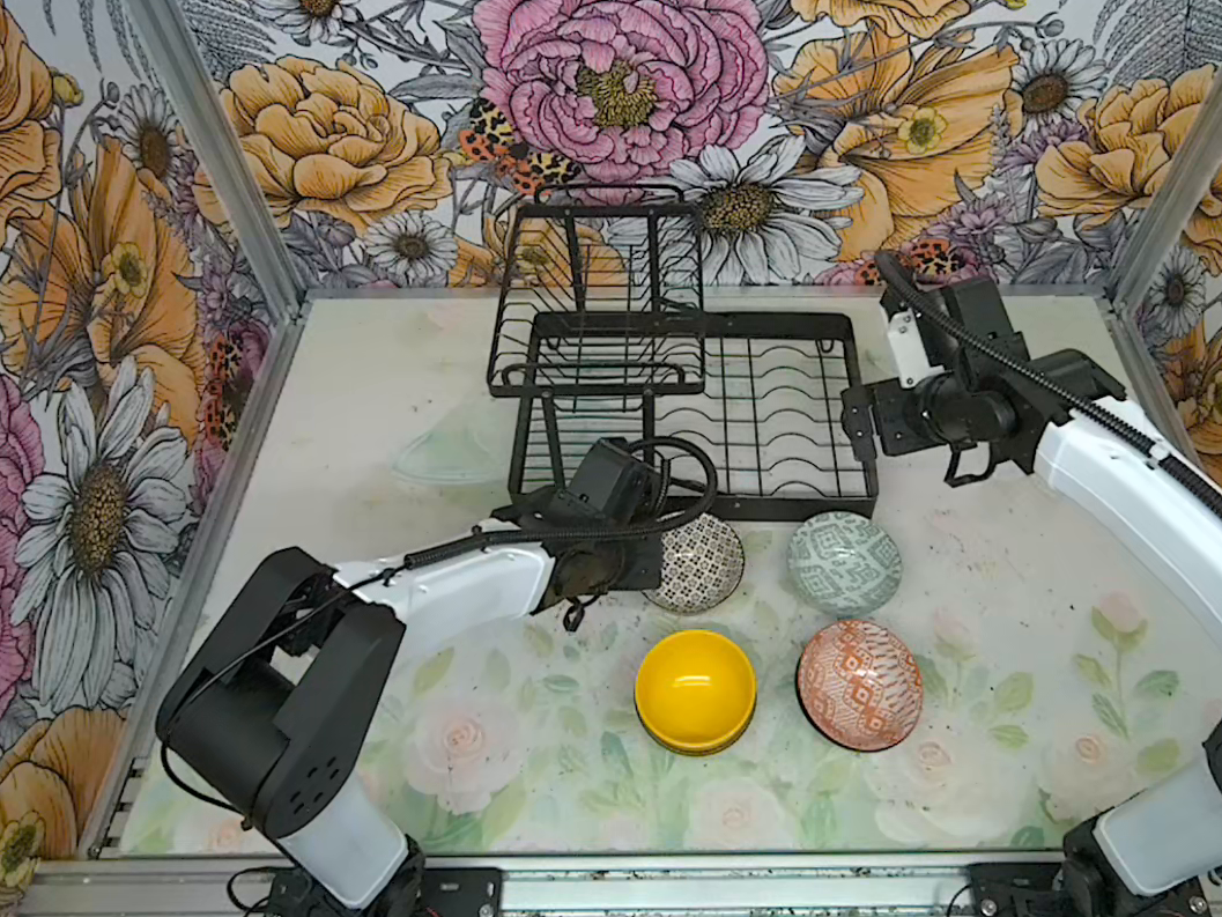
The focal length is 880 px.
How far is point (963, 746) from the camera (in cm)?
85.1
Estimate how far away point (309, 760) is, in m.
0.458
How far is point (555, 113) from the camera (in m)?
1.064
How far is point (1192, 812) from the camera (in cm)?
56.0
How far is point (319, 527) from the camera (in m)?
1.017
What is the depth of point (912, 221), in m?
1.192
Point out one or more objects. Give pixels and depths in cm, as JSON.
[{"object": "green patterned bowl", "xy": [845, 564], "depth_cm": 95.8}, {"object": "yellow bowl", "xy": [700, 697], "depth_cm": 83.2}, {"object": "red orange patterned bowl", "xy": [859, 685], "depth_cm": 86.4}]
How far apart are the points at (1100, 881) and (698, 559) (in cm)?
45.4
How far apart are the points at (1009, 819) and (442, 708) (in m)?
0.550
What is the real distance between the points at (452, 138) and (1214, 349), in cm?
98.0
